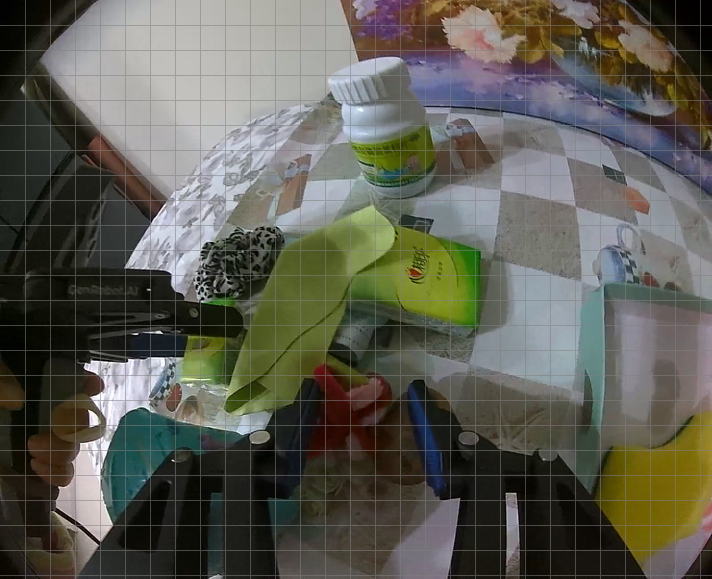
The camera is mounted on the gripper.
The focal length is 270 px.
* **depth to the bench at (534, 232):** 15.3 centimetres
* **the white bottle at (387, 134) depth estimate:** 14.6 centimetres
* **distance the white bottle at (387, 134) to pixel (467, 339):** 13.4 centimetres
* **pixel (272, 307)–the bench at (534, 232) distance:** 18.0 centimetres
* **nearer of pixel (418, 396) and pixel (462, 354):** pixel (418, 396)
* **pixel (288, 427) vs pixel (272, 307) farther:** pixel (272, 307)
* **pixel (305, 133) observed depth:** 28.4 centimetres
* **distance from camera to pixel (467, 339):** 14.3 centimetres
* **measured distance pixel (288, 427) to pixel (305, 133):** 33.4 centimetres
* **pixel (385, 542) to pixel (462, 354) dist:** 11.3 centimetres
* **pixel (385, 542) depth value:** 10.9 centimetres
